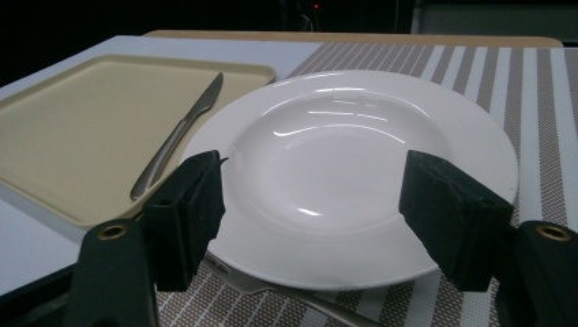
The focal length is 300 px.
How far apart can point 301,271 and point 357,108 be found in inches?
6.57

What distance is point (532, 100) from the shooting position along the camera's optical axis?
0.858 ft

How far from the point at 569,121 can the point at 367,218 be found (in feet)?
0.635

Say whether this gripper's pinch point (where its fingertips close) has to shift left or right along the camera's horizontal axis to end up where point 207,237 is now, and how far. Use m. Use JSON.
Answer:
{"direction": "left", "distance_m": 0.032}

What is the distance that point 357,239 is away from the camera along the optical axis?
0.155m

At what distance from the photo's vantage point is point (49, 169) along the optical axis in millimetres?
286

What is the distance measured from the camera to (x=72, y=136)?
0.329m

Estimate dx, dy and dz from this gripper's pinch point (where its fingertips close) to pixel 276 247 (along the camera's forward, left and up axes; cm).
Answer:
(3.9, 1.5, -3.4)

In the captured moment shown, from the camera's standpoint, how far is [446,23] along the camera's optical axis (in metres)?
1.351

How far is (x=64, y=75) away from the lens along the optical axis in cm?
46.4

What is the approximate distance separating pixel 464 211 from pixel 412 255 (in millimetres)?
71

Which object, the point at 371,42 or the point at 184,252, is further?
the point at 371,42

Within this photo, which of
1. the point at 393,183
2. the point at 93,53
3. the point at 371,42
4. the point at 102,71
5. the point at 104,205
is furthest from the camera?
the point at 93,53

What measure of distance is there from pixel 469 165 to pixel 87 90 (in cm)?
47.7

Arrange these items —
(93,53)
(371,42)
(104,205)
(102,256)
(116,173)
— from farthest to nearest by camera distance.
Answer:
(93,53)
(371,42)
(116,173)
(104,205)
(102,256)

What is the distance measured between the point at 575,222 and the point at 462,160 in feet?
0.232

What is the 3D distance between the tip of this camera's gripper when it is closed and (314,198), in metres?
0.094

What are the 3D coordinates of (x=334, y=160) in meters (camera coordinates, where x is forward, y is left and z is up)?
(0.231, -0.037, 0.003)

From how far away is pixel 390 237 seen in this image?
0.490 ft

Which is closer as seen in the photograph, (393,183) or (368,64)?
(393,183)

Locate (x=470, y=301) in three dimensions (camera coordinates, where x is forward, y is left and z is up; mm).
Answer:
(146, -91, -68)

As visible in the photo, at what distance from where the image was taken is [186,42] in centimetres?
53.4

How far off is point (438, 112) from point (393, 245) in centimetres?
12.4

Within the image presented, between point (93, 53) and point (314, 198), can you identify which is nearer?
point (314, 198)

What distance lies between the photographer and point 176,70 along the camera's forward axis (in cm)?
42.9

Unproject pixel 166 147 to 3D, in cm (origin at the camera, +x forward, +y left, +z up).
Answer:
(27.8, 11.4, 1.6)

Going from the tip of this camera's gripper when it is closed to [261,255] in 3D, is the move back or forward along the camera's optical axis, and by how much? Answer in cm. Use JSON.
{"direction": "forward", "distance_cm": 3.4}
